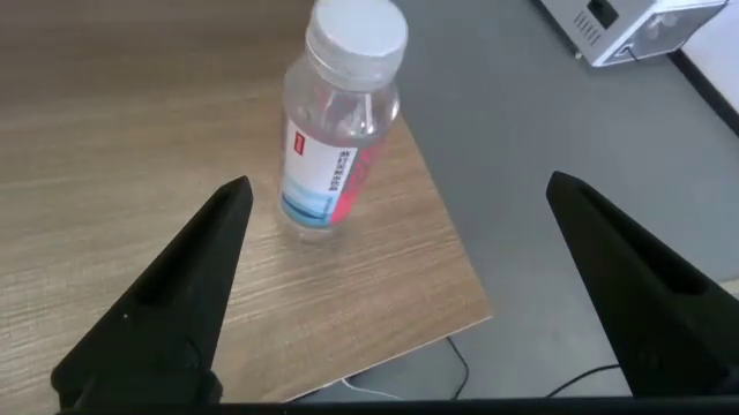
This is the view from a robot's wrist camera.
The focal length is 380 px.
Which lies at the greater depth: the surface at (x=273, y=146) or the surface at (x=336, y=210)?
The surface at (x=273, y=146).
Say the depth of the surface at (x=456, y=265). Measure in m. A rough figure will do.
About 0.33 m.
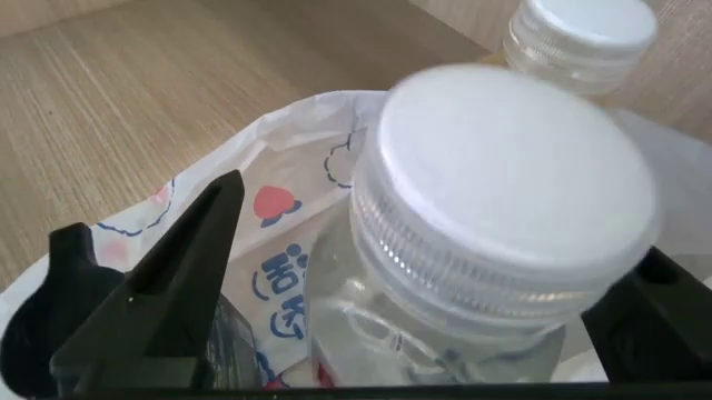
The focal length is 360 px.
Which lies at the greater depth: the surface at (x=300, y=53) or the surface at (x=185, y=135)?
The surface at (x=300, y=53).
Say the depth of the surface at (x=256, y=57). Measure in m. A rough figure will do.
About 0.33 m.
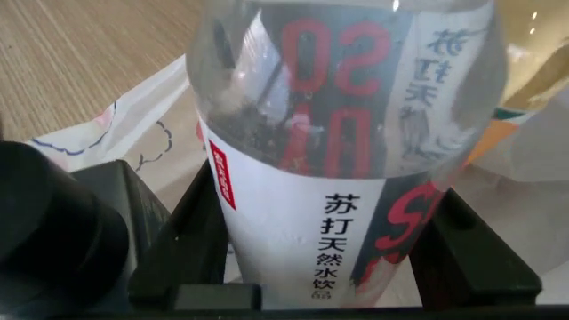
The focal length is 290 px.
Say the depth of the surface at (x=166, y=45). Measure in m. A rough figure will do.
About 0.25 m.
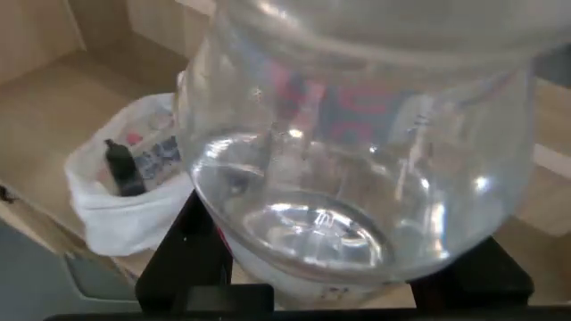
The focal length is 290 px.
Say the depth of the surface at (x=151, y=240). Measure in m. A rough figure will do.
About 0.44 m.
